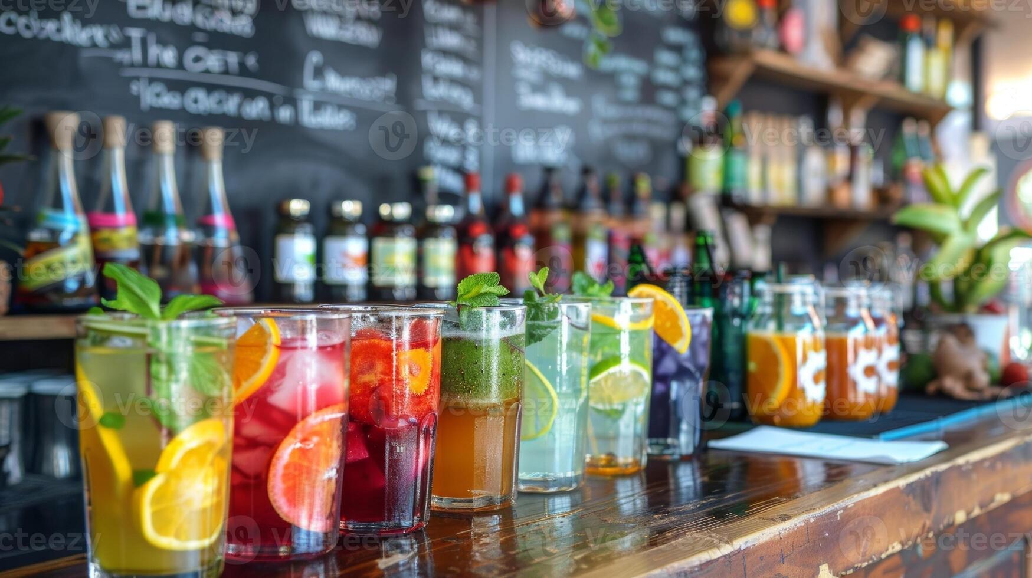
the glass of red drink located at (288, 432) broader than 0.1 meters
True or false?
False.
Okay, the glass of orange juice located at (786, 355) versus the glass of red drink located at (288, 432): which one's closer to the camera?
The glass of red drink.
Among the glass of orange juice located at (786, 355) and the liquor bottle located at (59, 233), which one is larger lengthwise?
The liquor bottle.
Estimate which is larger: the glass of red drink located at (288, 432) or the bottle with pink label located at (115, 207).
The bottle with pink label.
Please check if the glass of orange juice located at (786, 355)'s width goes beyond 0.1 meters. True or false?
False.
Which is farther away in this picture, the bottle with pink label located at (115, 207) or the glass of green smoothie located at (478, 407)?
The bottle with pink label.
